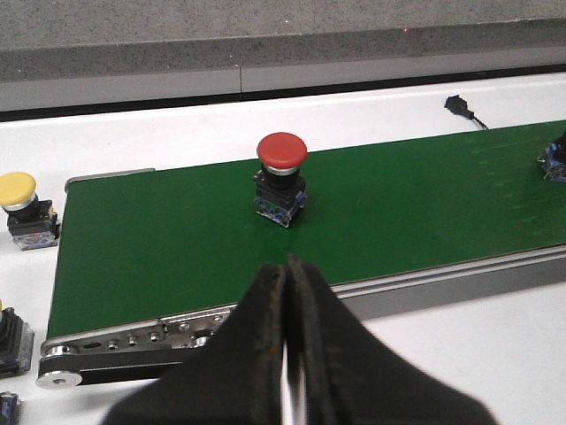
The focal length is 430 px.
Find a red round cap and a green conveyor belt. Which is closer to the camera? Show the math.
Red round cap: at (281, 150), depth ≈ 31.8 cm
Green conveyor belt: at (160, 243), depth ≈ 35.5 cm
Depths: 31.8 < 35.5
Answer: red round cap
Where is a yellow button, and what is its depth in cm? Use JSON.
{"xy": [16, 185], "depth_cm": 38.3}
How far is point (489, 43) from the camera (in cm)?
59.4
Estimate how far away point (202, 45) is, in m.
0.521
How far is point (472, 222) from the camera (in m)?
0.378
